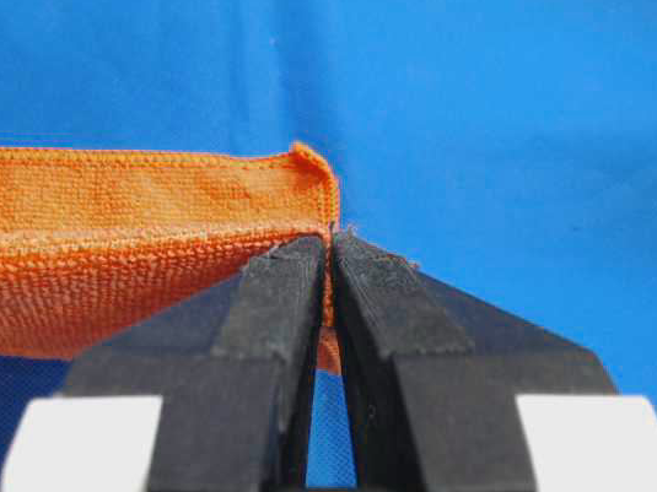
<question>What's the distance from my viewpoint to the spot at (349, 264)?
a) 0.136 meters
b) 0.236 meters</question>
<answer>a</answer>
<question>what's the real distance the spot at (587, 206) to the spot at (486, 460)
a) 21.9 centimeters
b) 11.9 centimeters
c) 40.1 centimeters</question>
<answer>a</answer>
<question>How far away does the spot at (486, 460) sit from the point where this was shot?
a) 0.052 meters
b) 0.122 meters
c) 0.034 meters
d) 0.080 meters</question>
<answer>d</answer>
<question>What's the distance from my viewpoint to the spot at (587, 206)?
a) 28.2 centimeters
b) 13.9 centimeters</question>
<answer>a</answer>
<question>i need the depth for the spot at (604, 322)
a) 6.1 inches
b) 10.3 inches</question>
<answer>b</answer>
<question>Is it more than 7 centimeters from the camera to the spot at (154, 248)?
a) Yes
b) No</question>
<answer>a</answer>
